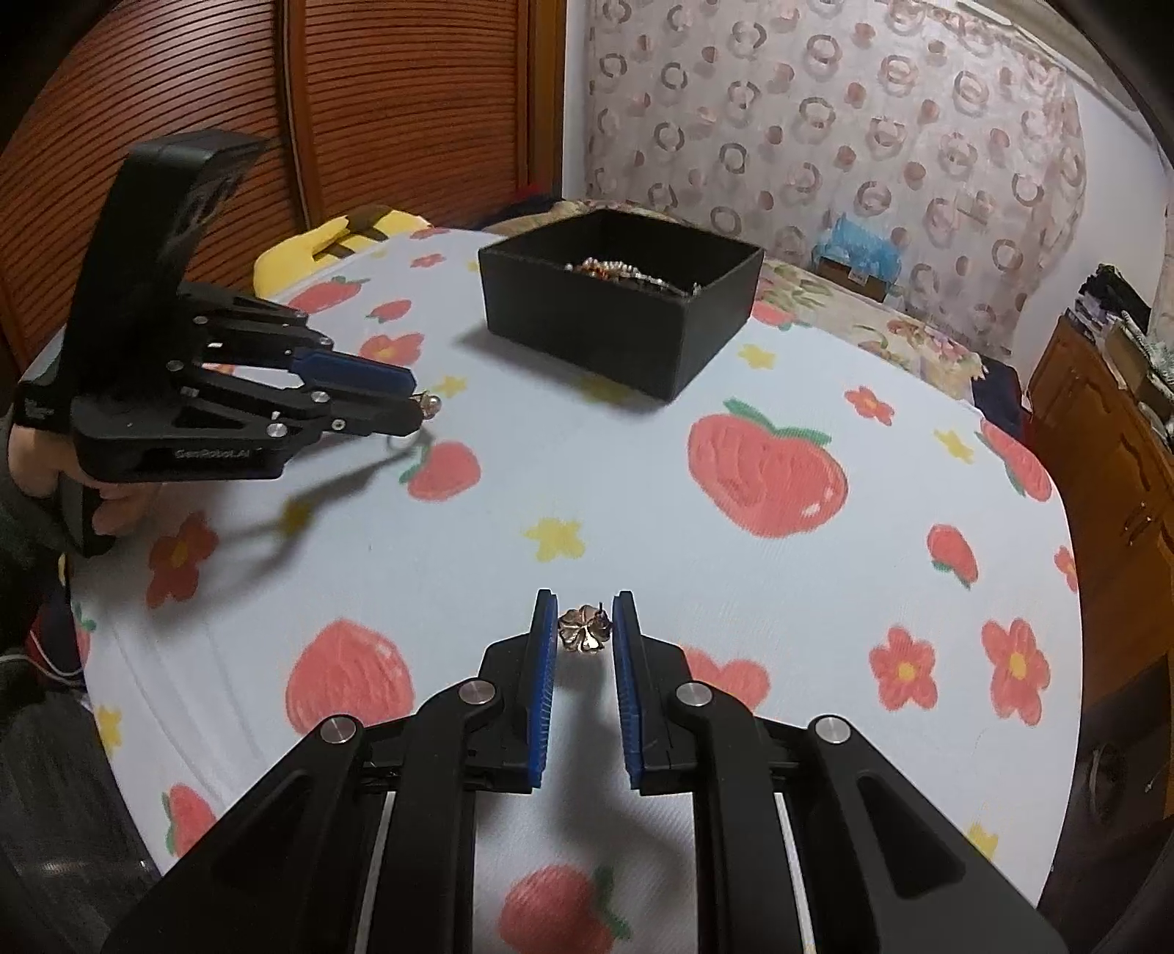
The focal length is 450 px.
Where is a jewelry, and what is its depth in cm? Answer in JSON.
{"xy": [585, 627], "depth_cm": 12.3}
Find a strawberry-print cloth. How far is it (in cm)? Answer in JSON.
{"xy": [768, 521], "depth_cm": 17.5}
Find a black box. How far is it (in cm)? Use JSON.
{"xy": [650, 339], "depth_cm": 20.1}
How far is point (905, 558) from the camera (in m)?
0.161
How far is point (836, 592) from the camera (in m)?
0.153
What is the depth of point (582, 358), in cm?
23.4
